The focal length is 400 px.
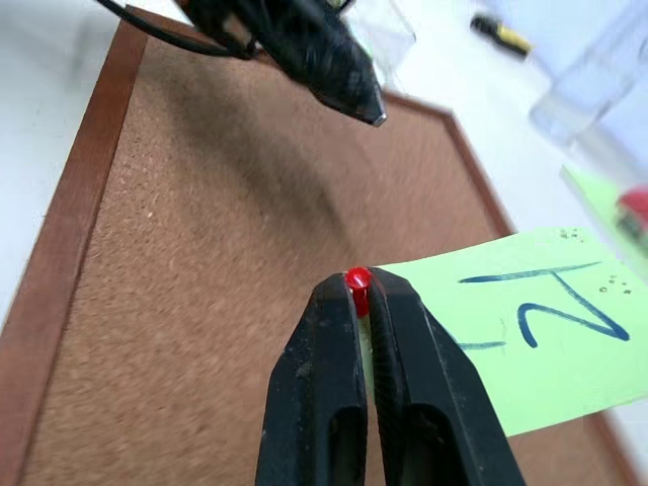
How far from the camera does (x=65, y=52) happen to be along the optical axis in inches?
9.68

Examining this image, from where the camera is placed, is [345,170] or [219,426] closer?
[219,426]

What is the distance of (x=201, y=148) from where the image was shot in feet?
0.738

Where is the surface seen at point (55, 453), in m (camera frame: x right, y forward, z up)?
(-0.079, 0.119, -0.063)

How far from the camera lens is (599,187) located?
1.588 feet

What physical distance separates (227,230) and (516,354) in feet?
0.450

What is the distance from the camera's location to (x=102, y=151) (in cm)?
19.2

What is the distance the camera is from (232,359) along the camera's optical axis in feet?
0.521

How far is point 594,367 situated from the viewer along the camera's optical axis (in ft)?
0.369

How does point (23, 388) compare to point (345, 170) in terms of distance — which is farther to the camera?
point (345, 170)

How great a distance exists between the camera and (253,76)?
11.61 inches

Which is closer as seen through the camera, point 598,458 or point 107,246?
point 107,246

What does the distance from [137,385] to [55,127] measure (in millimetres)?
152

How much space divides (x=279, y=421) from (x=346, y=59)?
15.6cm

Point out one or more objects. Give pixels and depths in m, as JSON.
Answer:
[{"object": "green note", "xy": [506, 328], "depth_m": 0.121}, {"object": "red pushpin", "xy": [356, 278], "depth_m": 0.099}, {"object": "corkboard", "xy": [204, 294], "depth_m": 0.171}]

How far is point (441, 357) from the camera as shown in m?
0.067

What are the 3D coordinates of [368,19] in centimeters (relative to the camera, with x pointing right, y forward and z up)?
(5.4, 42.8, 24.3)

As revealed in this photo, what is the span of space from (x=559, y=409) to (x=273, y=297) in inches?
4.64
